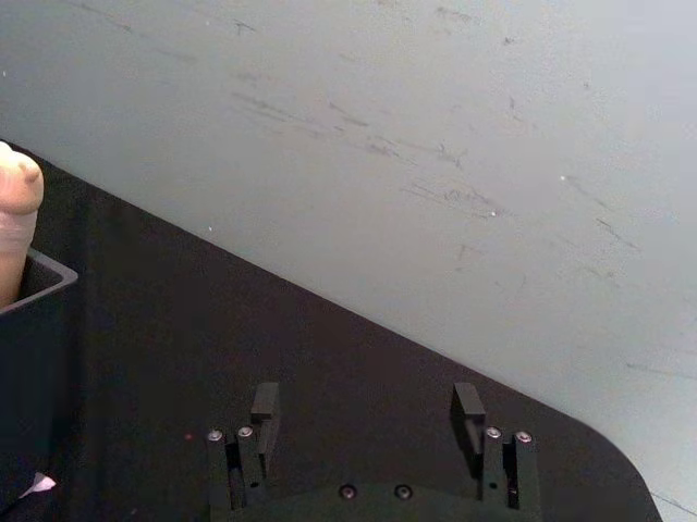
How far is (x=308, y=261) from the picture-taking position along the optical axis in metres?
0.462

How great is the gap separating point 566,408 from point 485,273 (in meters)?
0.173

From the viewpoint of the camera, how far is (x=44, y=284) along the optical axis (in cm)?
16.9

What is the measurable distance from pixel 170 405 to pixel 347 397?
0.444 ft

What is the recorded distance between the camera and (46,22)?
44.6cm

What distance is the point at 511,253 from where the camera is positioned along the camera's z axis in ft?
1.302

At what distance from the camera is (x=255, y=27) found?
39.0 centimetres

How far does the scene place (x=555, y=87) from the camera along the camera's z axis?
0.337 meters

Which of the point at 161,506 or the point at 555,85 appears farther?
the point at 555,85

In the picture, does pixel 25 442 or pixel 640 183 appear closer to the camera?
pixel 25 442

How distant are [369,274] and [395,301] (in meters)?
0.040

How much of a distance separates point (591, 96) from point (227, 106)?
325 millimetres

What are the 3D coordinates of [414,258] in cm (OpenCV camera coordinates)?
(6.8, -0.3, 42.6)

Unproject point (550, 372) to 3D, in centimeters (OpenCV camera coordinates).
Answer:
(20.6, 11.3, 43.0)

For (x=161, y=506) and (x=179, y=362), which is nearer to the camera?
(x=161, y=506)

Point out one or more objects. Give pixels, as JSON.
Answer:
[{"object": "spoon knob", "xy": [16, 200]}]

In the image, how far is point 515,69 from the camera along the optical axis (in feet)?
1.118

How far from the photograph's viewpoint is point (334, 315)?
0.431m
